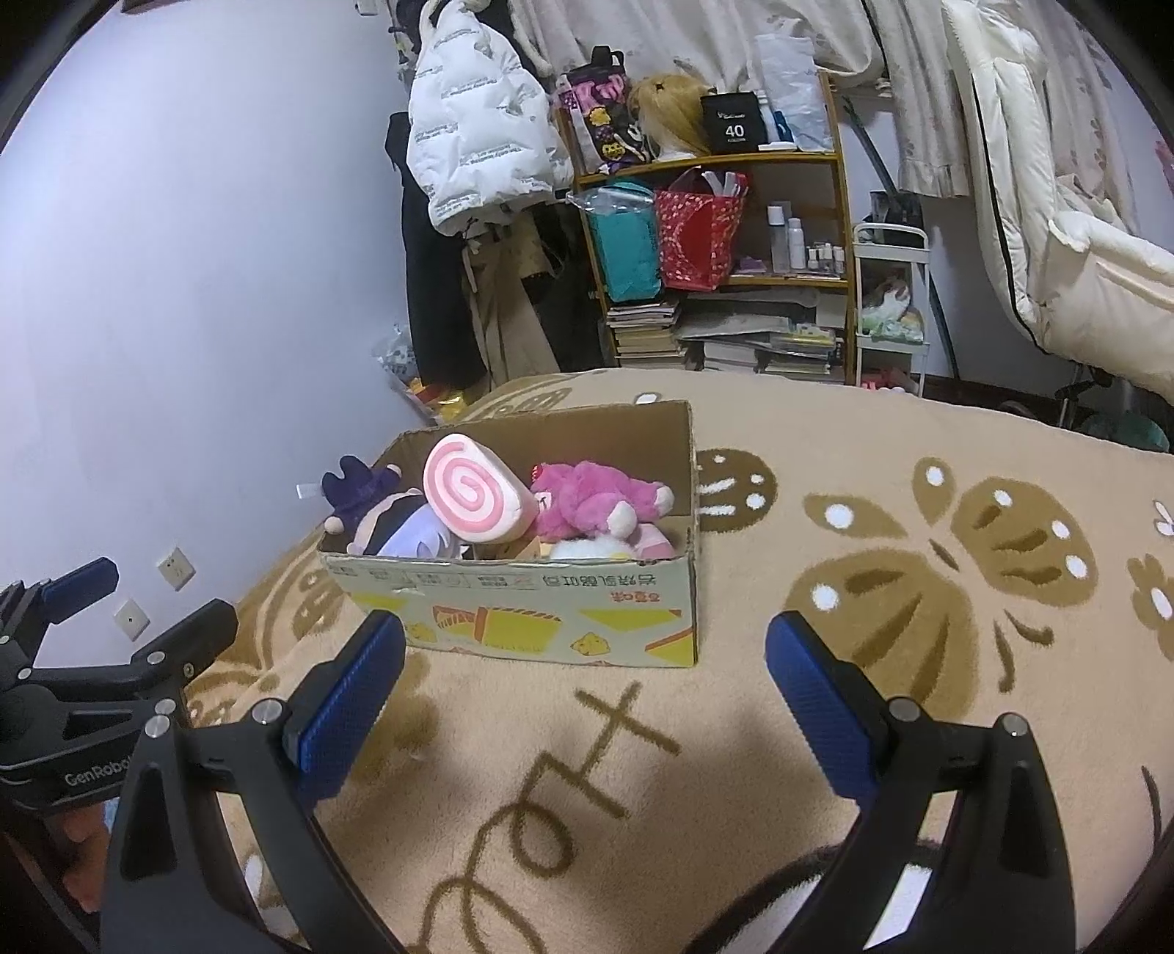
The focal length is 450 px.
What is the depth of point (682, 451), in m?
0.326
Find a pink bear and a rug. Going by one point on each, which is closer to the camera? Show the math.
Pink bear: pixel (588, 498), depth ~ 27.8 cm
Rug: pixel (515, 770), depth ~ 23.3 cm
Comparison: 23.3 < 27.8
Closer to the camera: rug
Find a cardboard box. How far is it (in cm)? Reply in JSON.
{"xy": [585, 610], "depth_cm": 23.8}
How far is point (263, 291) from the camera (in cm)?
89.2
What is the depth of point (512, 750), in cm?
24.4
